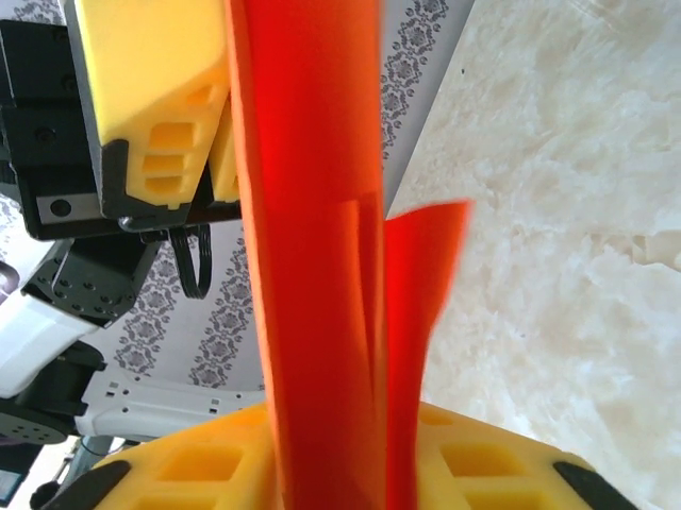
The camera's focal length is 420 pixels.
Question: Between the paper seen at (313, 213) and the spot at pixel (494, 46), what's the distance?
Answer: 646mm

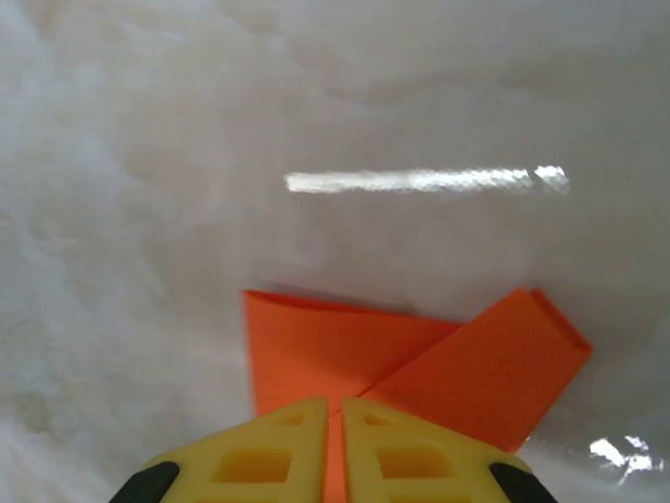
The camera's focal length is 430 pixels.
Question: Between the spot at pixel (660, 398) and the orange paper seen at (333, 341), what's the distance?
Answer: 63mm

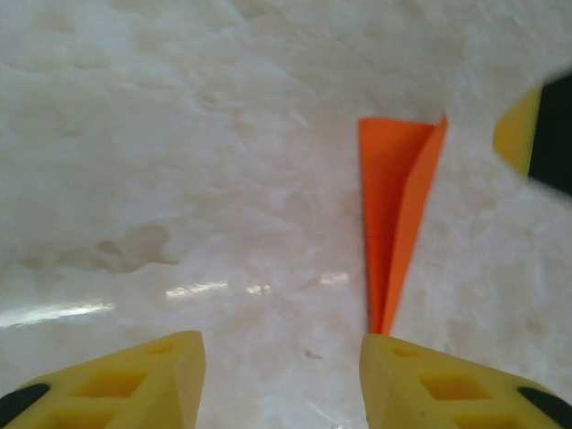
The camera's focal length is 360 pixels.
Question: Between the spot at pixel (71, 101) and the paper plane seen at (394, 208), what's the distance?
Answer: 233mm

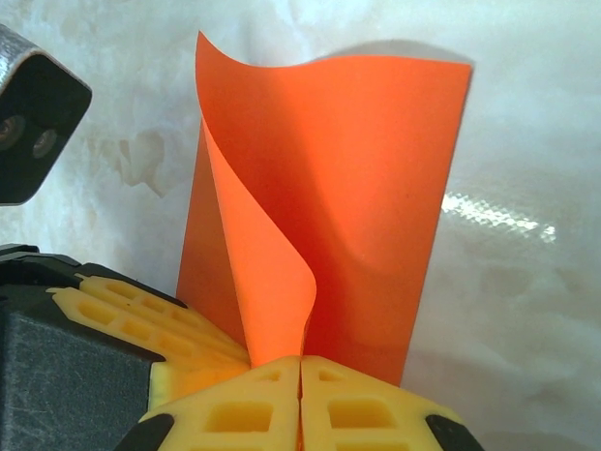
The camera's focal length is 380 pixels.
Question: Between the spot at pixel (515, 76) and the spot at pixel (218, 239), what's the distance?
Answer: 101mm

